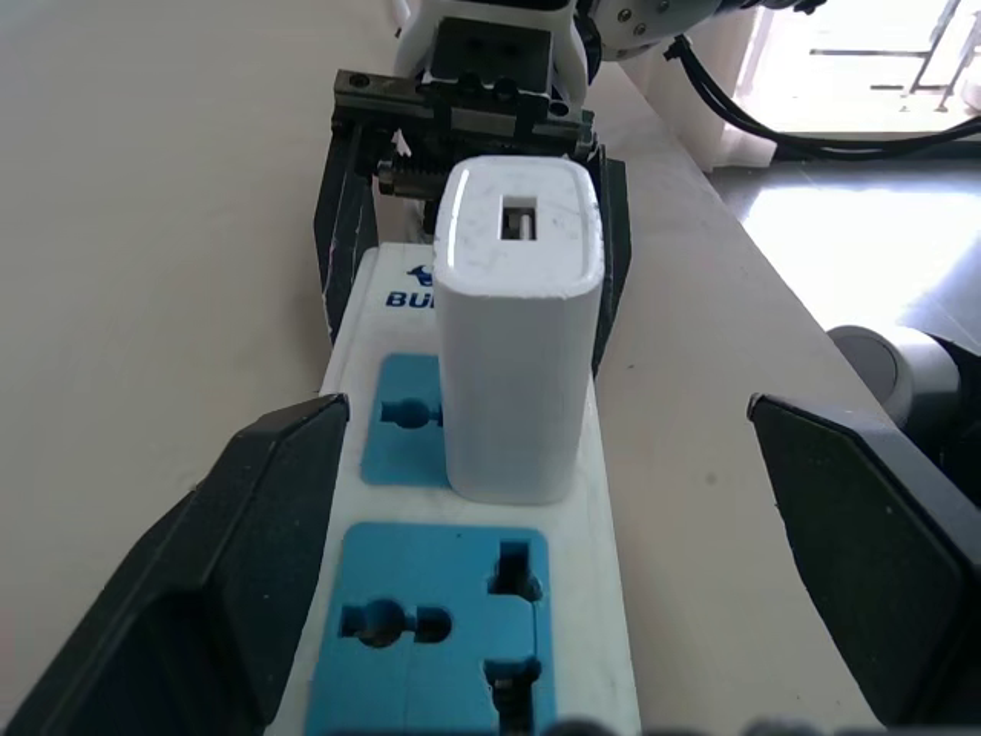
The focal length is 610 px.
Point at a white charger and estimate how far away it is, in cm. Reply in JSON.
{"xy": [517, 325], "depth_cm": 8.7}
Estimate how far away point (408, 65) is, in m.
0.199
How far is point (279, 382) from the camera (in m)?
0.186
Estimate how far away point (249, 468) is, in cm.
7.0
